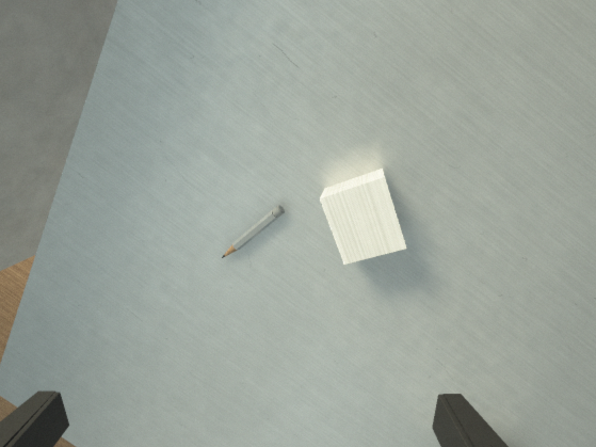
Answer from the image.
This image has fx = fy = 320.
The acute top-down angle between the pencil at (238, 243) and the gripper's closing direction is 42°.
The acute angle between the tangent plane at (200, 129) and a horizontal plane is 0°.
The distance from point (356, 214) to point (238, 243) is 0.133m.
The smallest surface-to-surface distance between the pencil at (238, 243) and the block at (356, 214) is 0.045m.
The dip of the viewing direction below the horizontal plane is 67°.
